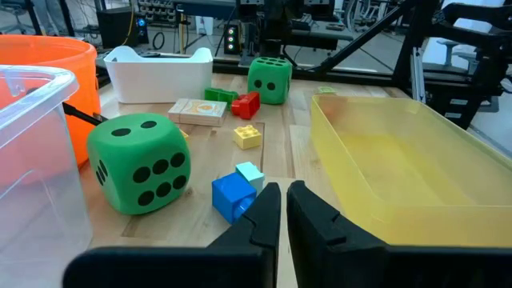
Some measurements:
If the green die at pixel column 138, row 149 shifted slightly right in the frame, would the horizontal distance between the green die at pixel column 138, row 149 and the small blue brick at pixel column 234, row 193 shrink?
Yes.

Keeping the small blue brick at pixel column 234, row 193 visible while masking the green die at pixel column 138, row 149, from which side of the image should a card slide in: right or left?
Left.

